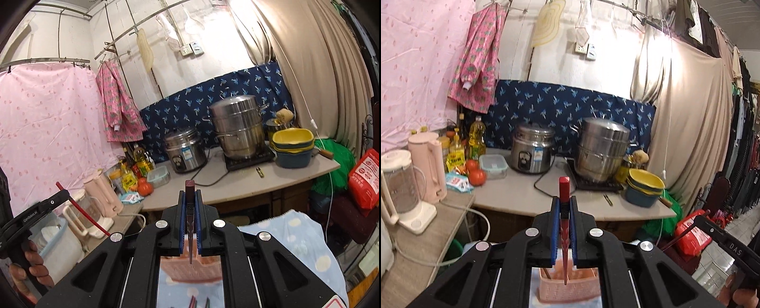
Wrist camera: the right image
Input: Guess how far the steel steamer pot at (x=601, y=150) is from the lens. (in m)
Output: It's 0.799 m away.
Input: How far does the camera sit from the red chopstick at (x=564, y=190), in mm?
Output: That's 113 mm.
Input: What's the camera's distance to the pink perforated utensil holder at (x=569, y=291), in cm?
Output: That's 27.6 cm.
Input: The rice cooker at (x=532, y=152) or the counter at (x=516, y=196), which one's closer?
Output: The counter, it seems.
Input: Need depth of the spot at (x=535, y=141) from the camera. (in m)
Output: I'd estimate 0.839 m.
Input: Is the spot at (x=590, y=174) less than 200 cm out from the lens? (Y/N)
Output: Y
